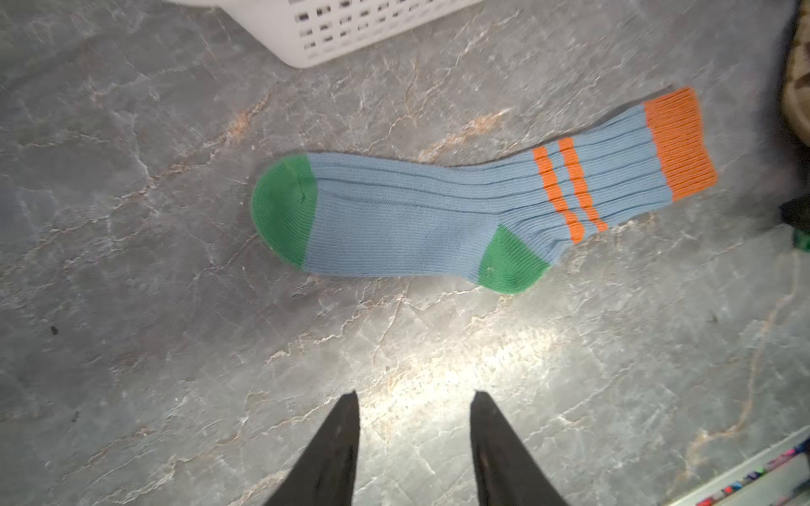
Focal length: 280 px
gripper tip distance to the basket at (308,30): 17.2 centimeters
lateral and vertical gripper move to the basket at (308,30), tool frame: left by 5.1 centimeters and up by 11.6 centimeters
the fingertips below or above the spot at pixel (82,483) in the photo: above
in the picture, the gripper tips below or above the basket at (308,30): below
